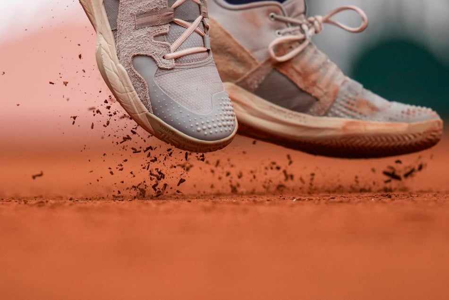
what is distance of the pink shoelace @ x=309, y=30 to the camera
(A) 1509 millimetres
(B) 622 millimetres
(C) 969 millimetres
(C) 969 millimetres
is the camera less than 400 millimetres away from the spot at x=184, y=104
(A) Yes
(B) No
(B) No
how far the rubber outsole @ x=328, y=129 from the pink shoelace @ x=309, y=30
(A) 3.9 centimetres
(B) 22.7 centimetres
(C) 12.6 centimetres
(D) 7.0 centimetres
(C) 12.6 centimetres
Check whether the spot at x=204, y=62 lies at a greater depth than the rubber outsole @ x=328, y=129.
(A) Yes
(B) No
(B) No
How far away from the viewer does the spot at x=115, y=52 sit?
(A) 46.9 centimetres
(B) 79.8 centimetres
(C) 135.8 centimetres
(B) 79.8 centimetres
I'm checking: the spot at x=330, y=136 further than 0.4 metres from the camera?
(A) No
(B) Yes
(B) Yes
